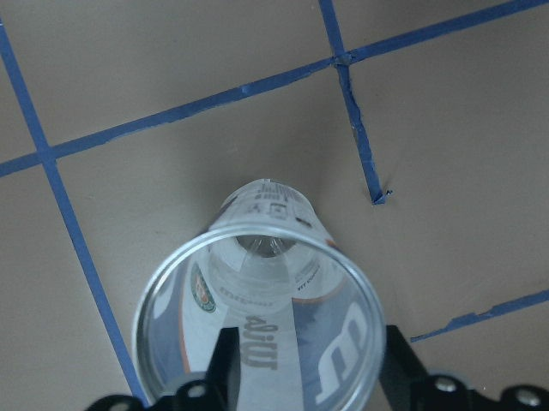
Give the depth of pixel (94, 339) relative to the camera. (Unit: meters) Its depth is about 0.335 m.
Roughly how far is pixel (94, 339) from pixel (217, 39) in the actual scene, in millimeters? About 267 mm apart.
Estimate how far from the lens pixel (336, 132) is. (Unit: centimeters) I'd say 31.7 cm.
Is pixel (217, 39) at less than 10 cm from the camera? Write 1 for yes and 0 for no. 0
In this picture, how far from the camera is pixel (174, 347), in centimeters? Looks like 16.2 cm.
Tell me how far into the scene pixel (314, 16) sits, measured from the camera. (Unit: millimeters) Looks like 305 mm.
